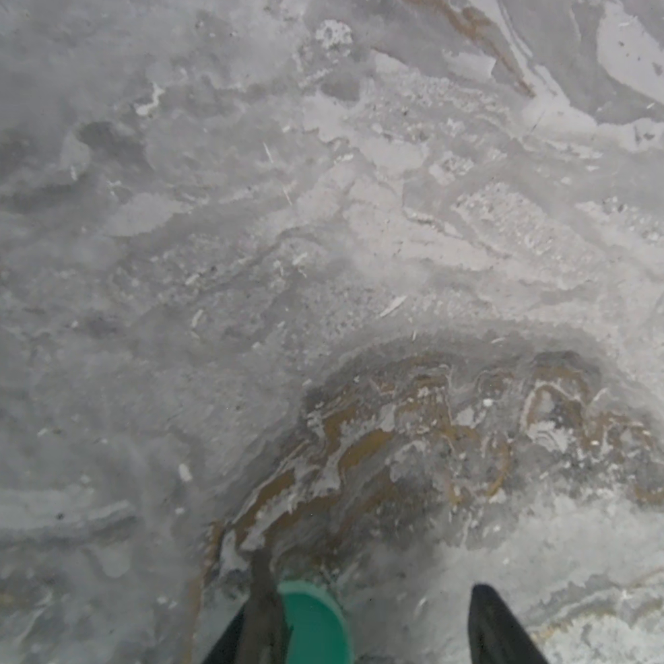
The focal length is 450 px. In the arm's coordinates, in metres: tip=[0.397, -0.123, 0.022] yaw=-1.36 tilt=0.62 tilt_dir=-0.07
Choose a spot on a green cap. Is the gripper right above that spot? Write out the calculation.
Green cap: pixel (316, 656)
Where the gripper would land: (367, 590)
Error right in the image ≈ -0.012 m
Error up in the image ≈ -0.010 m
Image right, in the arm's axes = (cos(yaw), sin(yaw)) = (cos(-1.36), sin(-1.36)) = (0.209, -0.978)
Image up, in the arm's axes = (-sin(yaw), cos(yaw)) = (0.978, 0.209)
Move = error right · image right + error up · image up = -0.012 · (0.209, -0.978) + (-0.010) · (0.978, 0.209) = (-0.012, 0.010) m
Target = tip + move = (0.397, -0.123) + (-0.012, 0.010) = (0.385, -0.113) m
Length of the move = √((-0.012)² + 0.010²) = 0.016 m
Lined up (within 0.02 m)? 0.016 < 0.02, so yes
